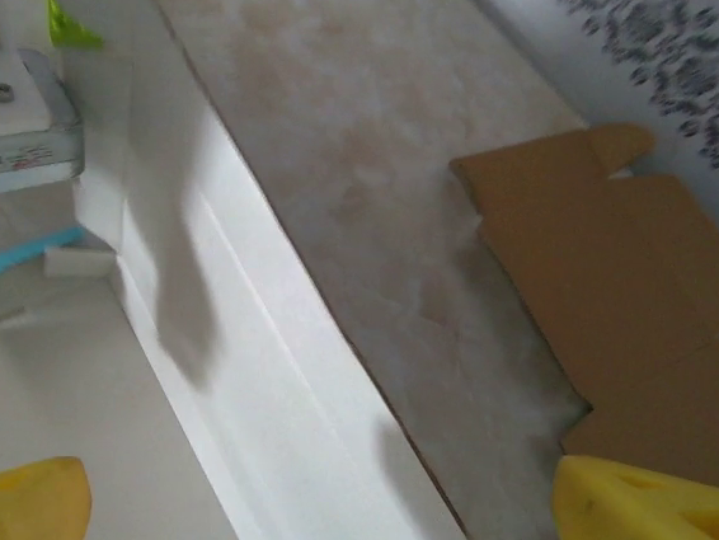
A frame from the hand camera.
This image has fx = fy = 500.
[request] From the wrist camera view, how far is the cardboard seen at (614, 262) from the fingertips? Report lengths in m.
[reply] 0.372
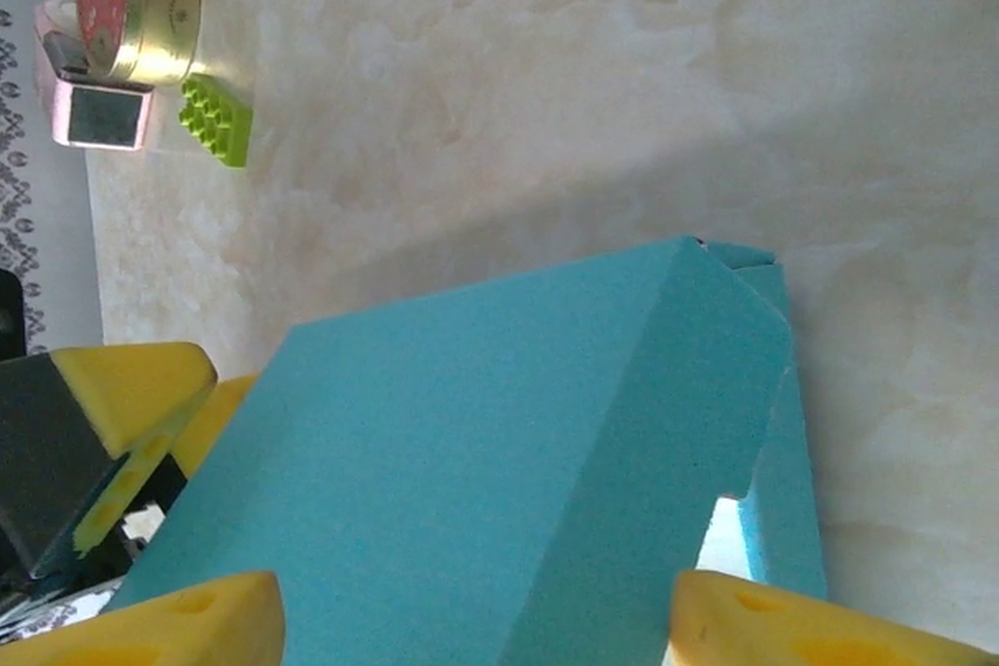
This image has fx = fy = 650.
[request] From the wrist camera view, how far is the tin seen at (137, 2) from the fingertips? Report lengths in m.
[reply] 0.385
